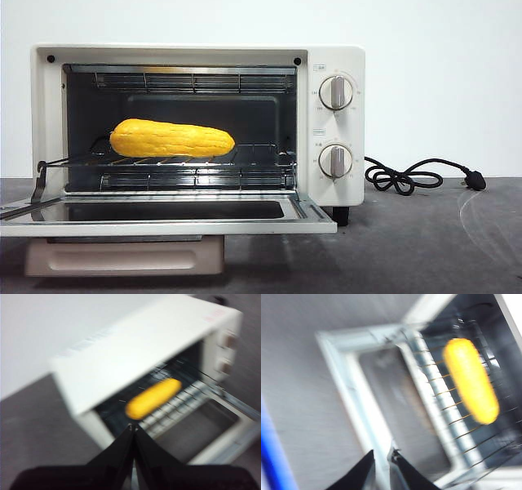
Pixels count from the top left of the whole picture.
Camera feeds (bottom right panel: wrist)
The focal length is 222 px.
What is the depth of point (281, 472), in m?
0.297
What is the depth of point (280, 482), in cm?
29.4
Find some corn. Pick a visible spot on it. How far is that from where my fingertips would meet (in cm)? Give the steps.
Where the fingertips would meet: pixel (384, 455), depth: about 13.4 cm
Corn: pixel (471, 385), depth: about 32.8 cm
Ahead = object depth - fingertip depth = 32.8 - 13.4 = 19.4 cm
Right of the fingertips: about 12.7 cm
Down from the fingertips: about -6.4 cm
Straight-line distance = sqrt(ahead^2 + right^2 + down^2) = sqrt(19.4^2 + 12.7^2 + (-6.4)^2) = 24.1 cm
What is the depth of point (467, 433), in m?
0.366
